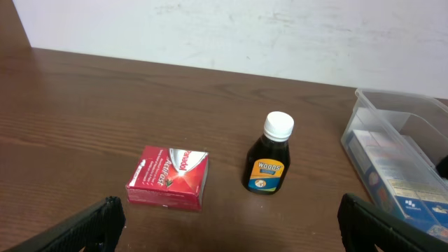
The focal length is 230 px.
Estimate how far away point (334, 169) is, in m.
0.351
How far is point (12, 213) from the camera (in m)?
0.246
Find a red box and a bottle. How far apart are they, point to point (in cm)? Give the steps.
Red box: pixel (166, 182), depth ≈ 26.1 cm
Bottle: pixel (268, 161), depth ≈ 26.3 cm
Gap in the image plane ≈ 11.9 cm
Depth gap = 26.3 - 26.1 = 0.2 cm
Straight-line distance = √(gap in the image plane² + depth gap²) = √(11.9² + 0.2²) = 11.9 cm
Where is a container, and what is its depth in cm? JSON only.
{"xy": [394, 140], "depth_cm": 27.7}
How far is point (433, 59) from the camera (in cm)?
54.7
